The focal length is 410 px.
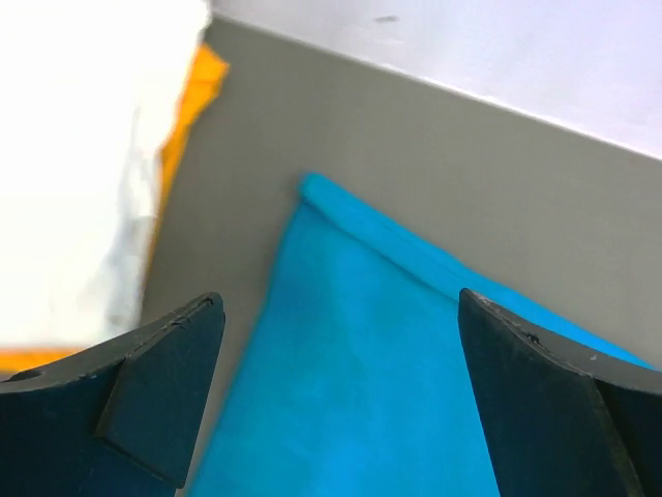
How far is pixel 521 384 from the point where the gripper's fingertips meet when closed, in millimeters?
70

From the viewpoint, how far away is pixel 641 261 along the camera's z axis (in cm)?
29.8

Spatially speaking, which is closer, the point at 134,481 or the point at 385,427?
the point at 134,481

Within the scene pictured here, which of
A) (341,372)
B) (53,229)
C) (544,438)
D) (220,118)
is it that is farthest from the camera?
(220,118)

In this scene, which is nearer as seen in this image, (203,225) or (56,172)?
(56,172)

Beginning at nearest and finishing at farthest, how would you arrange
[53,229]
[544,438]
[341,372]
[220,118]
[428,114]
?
[544,438]
[53,229]
[341,372]
[220,118]
[428,114]

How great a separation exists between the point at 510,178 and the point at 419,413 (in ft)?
0.575

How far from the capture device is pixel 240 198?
241mm

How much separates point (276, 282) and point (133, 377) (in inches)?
5.84

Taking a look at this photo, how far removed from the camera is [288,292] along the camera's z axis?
0.766 ft

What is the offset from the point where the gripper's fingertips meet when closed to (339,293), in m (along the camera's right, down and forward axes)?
(0.001, 0.007, 0.091)

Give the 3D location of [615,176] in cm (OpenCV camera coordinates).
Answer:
(22.0, -5.7, 31.5)

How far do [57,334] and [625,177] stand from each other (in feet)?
1.265

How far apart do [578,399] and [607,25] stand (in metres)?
0.246

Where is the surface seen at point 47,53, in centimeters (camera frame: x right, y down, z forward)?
(-13.2, -8.9, 18.3)

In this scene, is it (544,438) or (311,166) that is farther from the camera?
(311,166)

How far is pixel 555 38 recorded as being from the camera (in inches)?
9.52

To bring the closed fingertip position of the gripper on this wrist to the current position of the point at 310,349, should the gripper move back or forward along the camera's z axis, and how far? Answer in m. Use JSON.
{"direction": "forward", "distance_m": 0.079}

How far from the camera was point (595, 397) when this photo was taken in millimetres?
68

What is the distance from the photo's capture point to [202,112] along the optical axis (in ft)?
0.814

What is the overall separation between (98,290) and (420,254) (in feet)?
0.580

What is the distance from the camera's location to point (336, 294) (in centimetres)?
23.9

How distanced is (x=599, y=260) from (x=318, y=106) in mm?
229

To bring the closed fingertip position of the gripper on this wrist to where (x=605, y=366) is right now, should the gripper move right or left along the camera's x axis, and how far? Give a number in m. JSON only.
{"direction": "right", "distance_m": 0.052}

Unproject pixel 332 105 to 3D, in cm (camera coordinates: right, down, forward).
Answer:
(-0.3, -9.7, 27.2)

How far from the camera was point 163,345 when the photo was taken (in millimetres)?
100

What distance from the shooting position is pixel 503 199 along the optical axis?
0.285 meters
